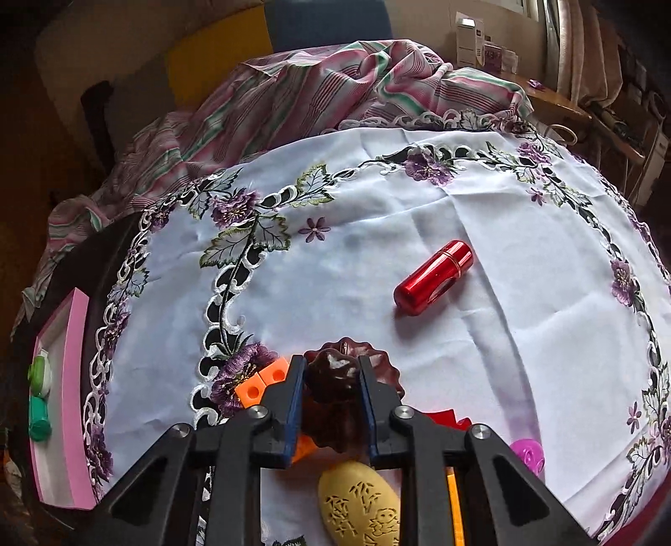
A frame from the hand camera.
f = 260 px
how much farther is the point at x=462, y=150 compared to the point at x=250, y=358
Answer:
8.4 centimetres
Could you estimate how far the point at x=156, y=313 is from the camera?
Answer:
21.7 centimetres
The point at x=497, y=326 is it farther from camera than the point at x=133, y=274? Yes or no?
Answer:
No
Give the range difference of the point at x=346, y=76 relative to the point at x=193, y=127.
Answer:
-16.5 centimetres
